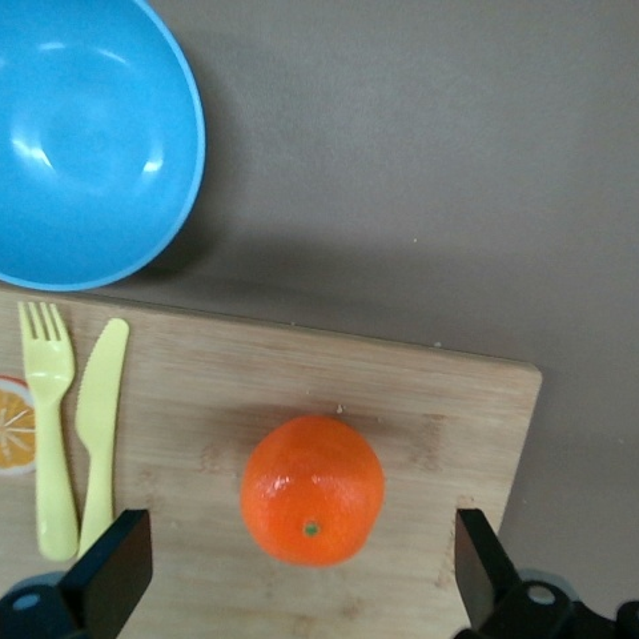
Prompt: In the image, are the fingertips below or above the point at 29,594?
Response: above

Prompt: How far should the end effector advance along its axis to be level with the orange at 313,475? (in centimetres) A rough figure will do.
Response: 8 cm

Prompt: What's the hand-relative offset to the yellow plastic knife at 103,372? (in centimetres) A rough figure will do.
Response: 12 cm left / 3 cm up / 12 cm forward

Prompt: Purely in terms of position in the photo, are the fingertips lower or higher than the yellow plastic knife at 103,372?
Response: lower

